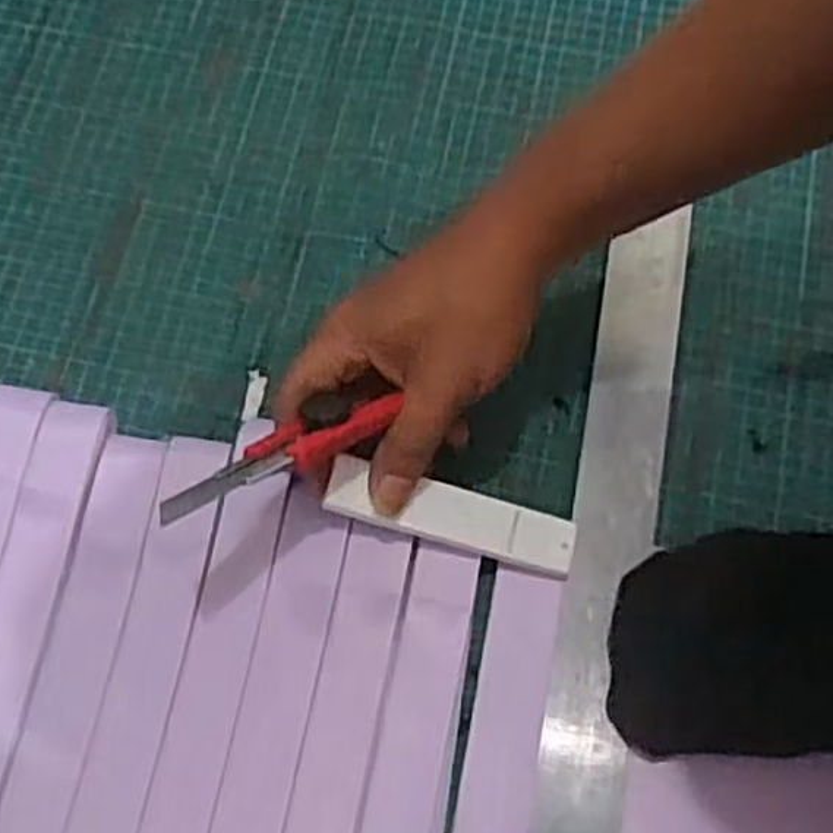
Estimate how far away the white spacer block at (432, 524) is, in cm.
44.9
